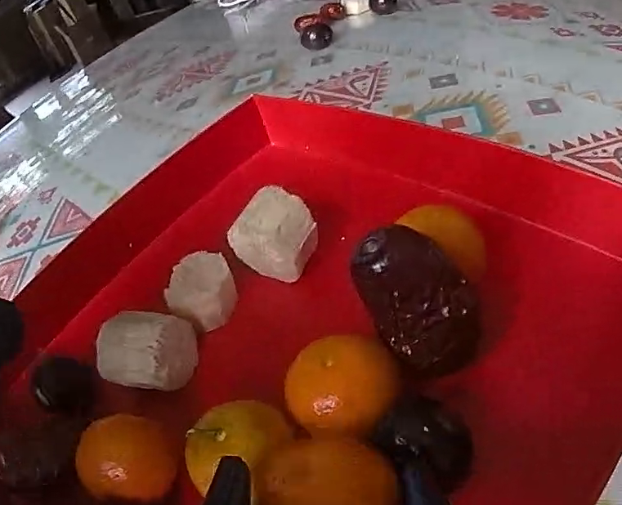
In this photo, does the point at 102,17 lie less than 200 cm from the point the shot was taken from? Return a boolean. False
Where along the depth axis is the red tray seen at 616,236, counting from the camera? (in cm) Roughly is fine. Approx. 16 cm.
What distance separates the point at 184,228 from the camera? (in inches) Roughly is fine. Approx. 10 in.
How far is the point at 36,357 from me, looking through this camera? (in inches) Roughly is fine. Approx. 9 in.
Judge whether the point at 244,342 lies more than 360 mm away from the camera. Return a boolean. False
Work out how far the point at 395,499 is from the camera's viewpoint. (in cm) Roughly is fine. Approx. 10 cm.
